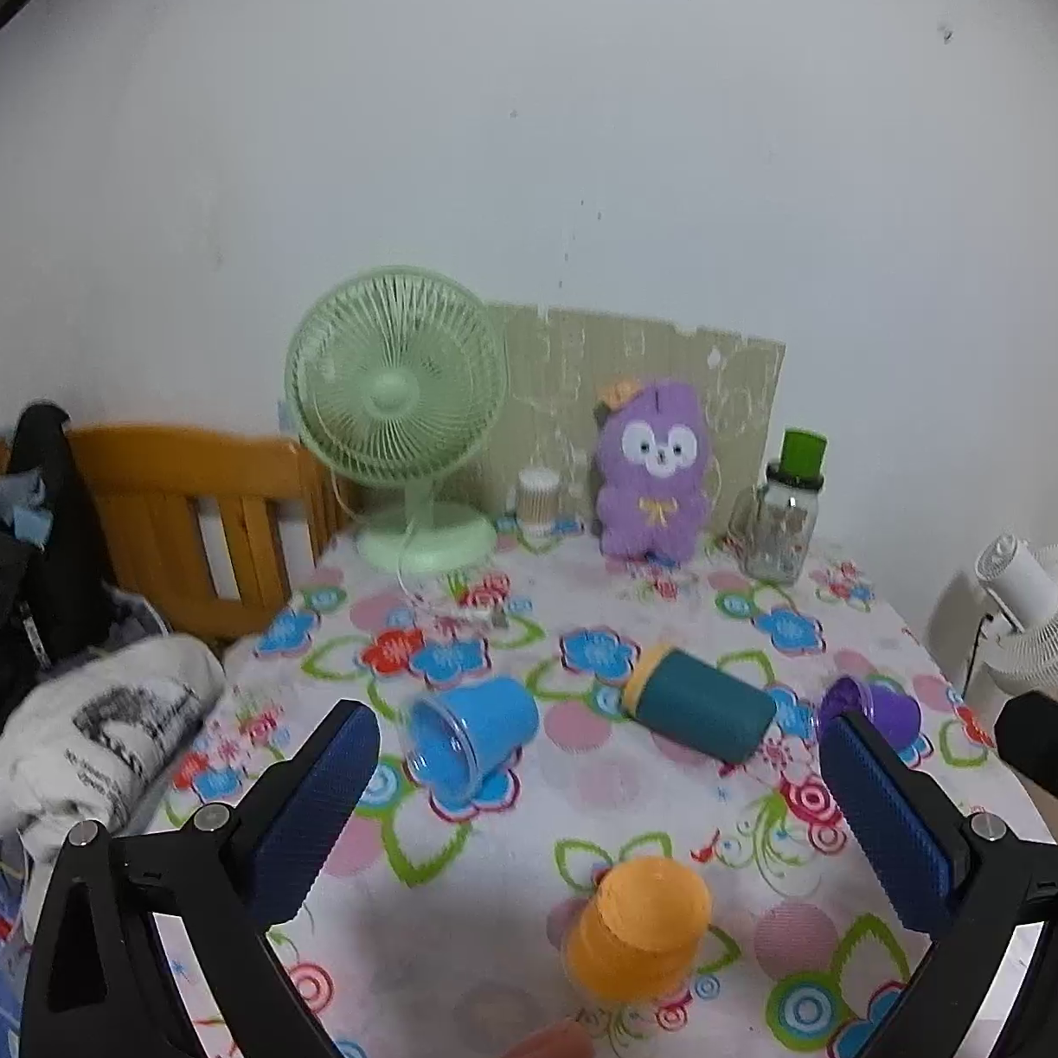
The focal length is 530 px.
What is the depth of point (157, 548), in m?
0.678
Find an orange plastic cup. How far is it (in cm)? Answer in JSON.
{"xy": [631, 946], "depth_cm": 18.0}
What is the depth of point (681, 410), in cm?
64.2
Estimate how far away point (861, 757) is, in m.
0.089
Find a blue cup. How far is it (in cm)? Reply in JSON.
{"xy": [463, 732], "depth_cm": 29.9}
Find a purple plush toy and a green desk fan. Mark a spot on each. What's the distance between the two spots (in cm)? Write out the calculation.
Purple plush toy: at (656, 451), depth ≈ 62.2 cm
Green desk fan: at (396, 384), depth ≈ 43.1 cm
Difference in the image plane ≈ 24.9 cm
Depth difference = 62.2 − 43.1 = 19.1 cm
Total distance = √(difference in the image plane² + depth difference²) = √(24.9² + 19.1²) = 31.4 cm
